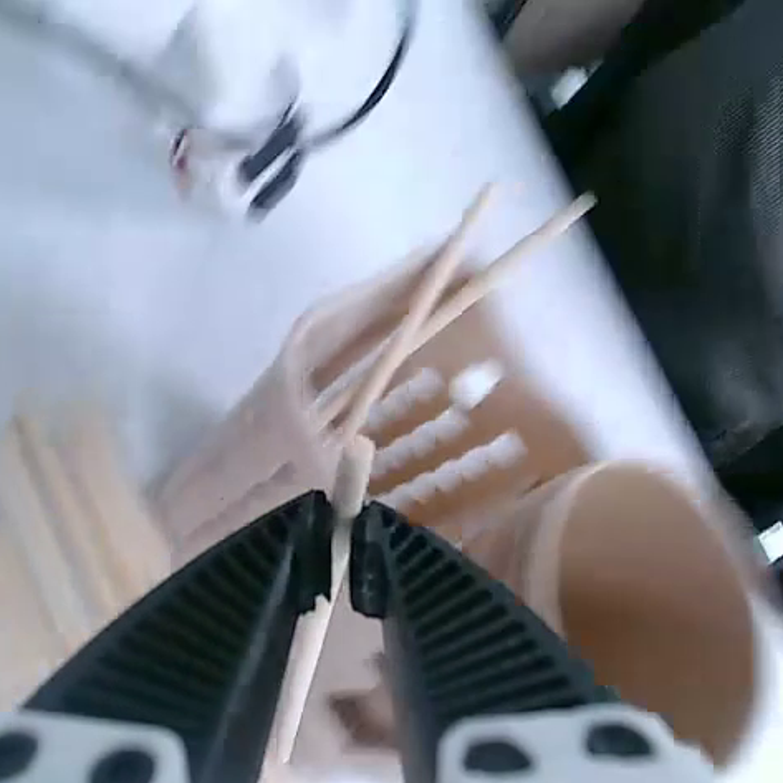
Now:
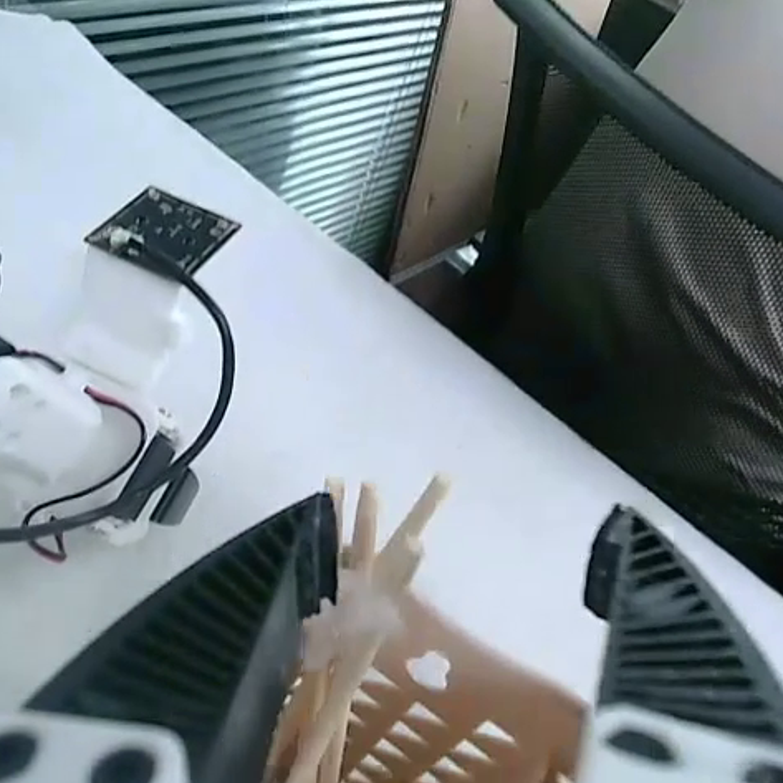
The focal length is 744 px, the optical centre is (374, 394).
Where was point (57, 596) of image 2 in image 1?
[153, 245]
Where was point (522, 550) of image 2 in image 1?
[538, 367]
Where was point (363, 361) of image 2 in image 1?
[459, 153]
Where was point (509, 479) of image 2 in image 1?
[548, 307]
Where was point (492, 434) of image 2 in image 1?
[547, 264]
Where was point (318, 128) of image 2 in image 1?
out of view
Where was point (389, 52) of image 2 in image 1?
out of view
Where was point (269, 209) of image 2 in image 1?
out of view
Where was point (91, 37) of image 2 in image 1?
out of view
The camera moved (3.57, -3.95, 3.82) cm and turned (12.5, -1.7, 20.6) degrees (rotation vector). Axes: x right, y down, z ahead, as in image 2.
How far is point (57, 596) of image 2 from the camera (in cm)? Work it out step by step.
Match in image 1: (153, 245)
Lens distortion: small
Without the rotation = (153, 245) rotated by (-12.5, 1.7, -20.6) degrees = (169, 488)
Parallax in x = 169 - 57 = 112 px
Pixels from centre = 169 - 374 = -205 px
Depth = (focal length · move right - pixels from centre · move ahead) / parallax = (744 · 3.57 - (-205) · 3.82) / 112 = (2656.08 - (-783.1)) / 112 = 3439.18 / 112 = 30.7 cm
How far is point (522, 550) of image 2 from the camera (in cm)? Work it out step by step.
Match in image 1: (538, 367)
Lens distortion: small
Without the rotation = (538, 367) rotated by (-12.5, 1.7, -20.6) degrees = (571, 466)
Parallax in y = 466 - 550 = -84 px
Pixels from centre = 466 - 394 = 72 px
Depth = (focal length · move down - pixels from centre · move ahead) / parallax = (744 · (-3.95) - 72 · 3.82) / (-84) = (-2938.8 - 275.04) / (-84) = -3213.84 / (-84) = 38.3 cm
